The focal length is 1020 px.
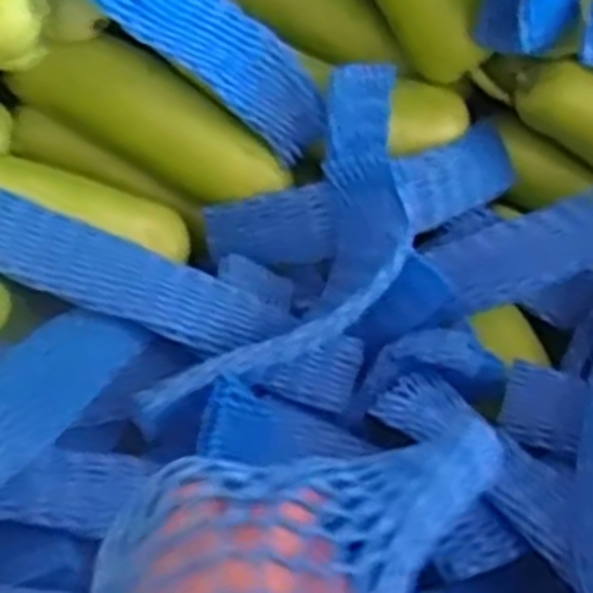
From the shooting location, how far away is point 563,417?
609 millimetres

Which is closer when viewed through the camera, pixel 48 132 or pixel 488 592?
pixel 488 592

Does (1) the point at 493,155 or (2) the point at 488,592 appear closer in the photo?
(2) the point at 488,592

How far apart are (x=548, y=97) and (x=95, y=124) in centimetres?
29.5

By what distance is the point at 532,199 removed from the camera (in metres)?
0.713

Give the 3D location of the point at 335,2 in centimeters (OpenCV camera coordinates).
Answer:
(2.7, -20.8, 71.0)

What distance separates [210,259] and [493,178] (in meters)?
0.201

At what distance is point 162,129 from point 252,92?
0.074m

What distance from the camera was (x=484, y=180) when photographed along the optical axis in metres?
0.677

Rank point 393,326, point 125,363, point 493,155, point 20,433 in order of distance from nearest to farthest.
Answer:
point 20,433 < point 125,363 < point 393,326 < point 493,155

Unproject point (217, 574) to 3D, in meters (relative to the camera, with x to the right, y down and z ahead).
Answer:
(-0.025, 0.087, 0.327)

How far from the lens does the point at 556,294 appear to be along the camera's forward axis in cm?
67.3

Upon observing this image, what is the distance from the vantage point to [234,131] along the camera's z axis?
645 mm

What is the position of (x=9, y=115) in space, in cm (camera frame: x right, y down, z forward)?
(-18.8, -11.9, 66.4)

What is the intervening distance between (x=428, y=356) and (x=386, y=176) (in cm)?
11.0

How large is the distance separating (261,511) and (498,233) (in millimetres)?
352

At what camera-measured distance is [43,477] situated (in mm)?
520

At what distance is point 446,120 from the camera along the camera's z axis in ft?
2.228

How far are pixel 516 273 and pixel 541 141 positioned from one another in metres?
0.110

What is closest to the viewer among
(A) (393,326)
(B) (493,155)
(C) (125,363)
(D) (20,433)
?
(D) (20,433)

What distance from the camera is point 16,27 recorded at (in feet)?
1.661

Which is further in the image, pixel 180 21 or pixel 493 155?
pixel 493 155

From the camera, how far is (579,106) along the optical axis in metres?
0.650
